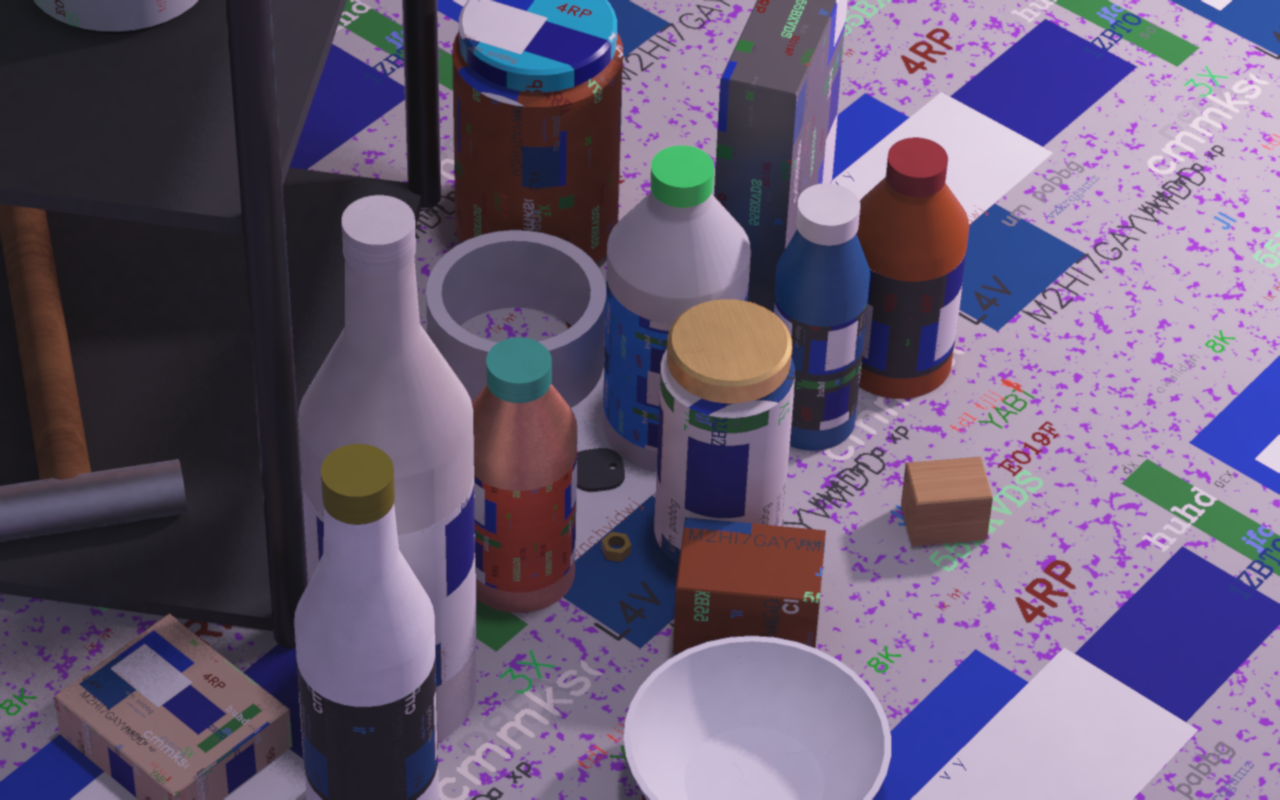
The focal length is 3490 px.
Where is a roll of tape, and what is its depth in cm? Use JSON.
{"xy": [520, 284], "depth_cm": 182.4}
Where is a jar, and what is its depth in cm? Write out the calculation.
Pixel: (538, 120)
Endpoints: (454, 132), (620, 132)
Size in pixels = 620 - 454 = 166 px
Actual size ~ 8.5 cm
Distance from the camera = focal length * actual size / size in pixels = 3490 * 8.5 / 166 = 178.7 cm
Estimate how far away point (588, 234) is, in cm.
183.2
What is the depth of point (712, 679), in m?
1.634
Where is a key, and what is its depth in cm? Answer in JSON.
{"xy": [599, 470], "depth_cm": 175.1}
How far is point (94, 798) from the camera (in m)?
1.602
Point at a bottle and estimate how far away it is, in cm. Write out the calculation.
Pixel: (365, 646)
Endpoints: (295, 625), (433, 620)
Size in pixels = sqrt((433 - 295)**2 + (625 - 620)**2) = 138 px
Actual size ~ 5.9 cm
Distance from the camera = focal length * actual size / size in pixels = 3490 * 5.9 / 138 = 149.2 cm
